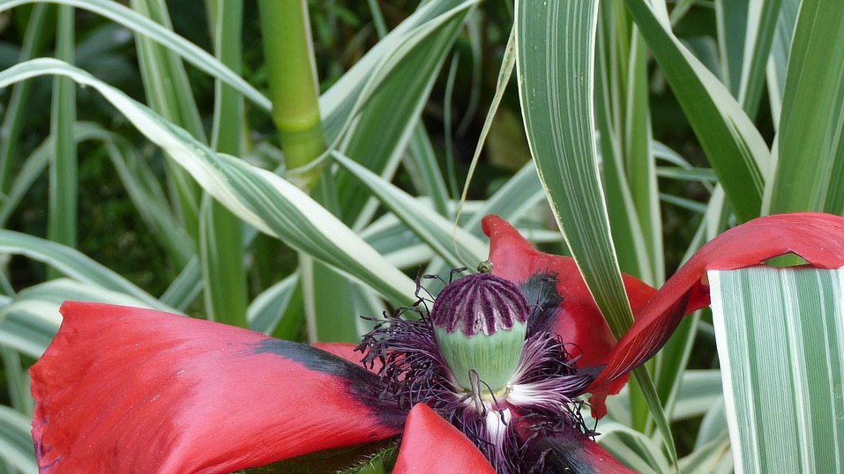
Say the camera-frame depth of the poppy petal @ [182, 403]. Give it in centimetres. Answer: 27.6cm
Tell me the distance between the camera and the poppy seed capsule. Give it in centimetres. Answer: 30.9cm
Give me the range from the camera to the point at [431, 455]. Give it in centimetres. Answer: 26.4cm
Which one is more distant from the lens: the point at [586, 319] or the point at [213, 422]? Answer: the point at [586, 319]
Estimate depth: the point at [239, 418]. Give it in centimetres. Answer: 27.5cm
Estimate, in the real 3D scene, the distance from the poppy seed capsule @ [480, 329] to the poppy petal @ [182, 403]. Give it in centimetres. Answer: 6.5cm
